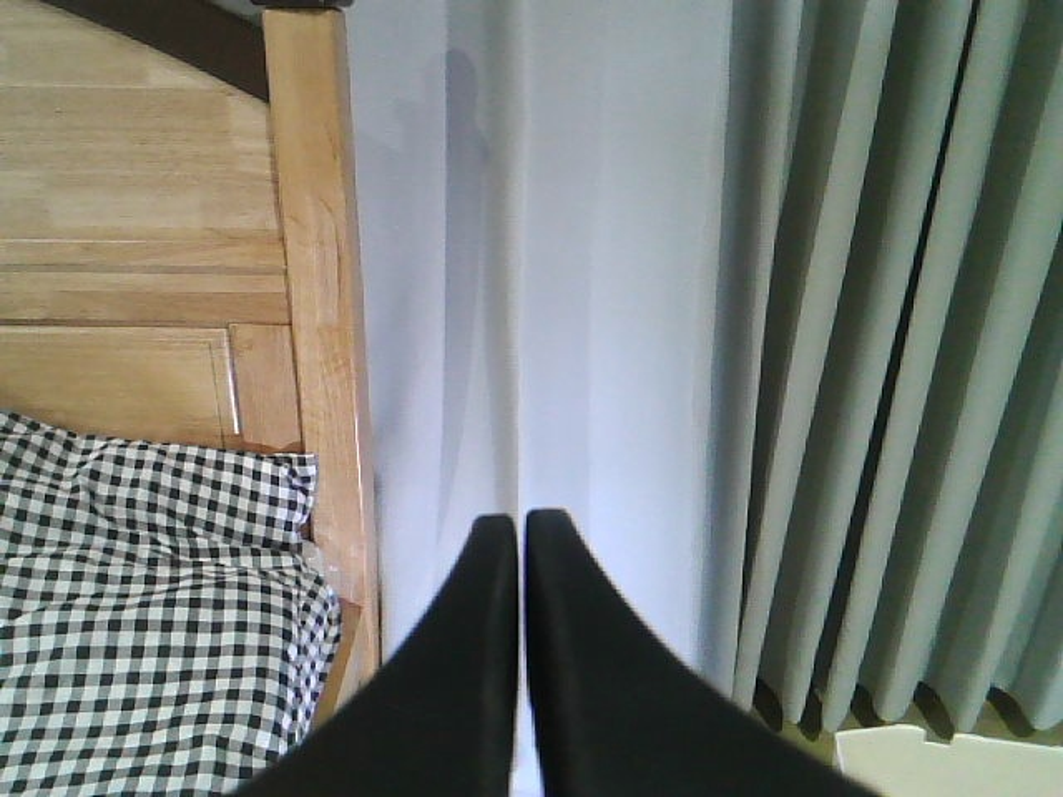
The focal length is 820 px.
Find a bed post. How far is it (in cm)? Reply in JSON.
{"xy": [304, 40], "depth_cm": 72.1}
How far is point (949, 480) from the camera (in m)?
1.126
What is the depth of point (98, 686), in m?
0.656
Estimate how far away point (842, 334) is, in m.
1.071
